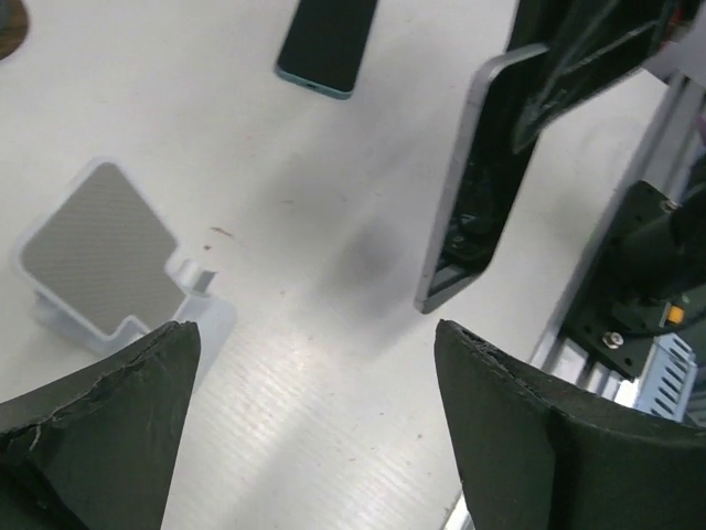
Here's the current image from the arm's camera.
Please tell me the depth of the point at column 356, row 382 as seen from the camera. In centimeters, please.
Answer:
31.4 centimeters, roughly.
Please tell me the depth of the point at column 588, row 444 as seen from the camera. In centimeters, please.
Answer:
6.7 centimeters, roughly.
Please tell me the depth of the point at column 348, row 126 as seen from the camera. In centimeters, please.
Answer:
39.8 centimeters, roughly.
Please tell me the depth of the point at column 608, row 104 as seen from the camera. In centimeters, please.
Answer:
51.4 centimeters, roughly.
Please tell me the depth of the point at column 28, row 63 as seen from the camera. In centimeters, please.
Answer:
33.2 centimeters, roughly.
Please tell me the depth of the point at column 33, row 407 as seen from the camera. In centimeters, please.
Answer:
7.6 centimeters, roughly.
